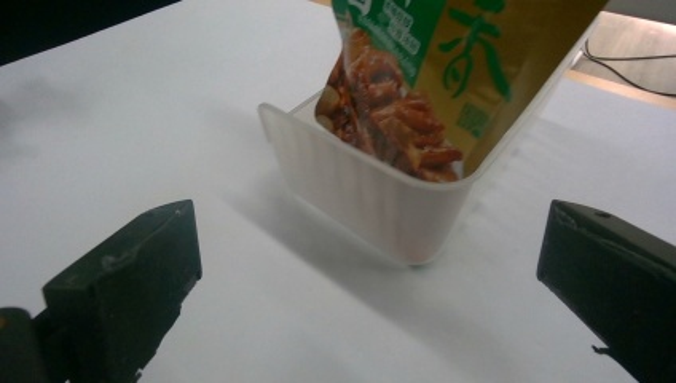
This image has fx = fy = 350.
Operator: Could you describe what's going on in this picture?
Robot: A whitish, see-through plastic container sits on a white surface with a colourful green and gold packet standing in it. Two dark gripper jaws reach in from the left and right edges of the view. Some dark cables are visible in the background at the upper right.
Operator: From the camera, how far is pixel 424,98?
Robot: 6.9 inches.
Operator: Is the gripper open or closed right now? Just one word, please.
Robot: Open
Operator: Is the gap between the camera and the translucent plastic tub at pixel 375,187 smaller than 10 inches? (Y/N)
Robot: Y.
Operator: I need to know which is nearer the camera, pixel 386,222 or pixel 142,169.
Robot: Pixel 386,222.
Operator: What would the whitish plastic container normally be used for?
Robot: Holding or storing small items
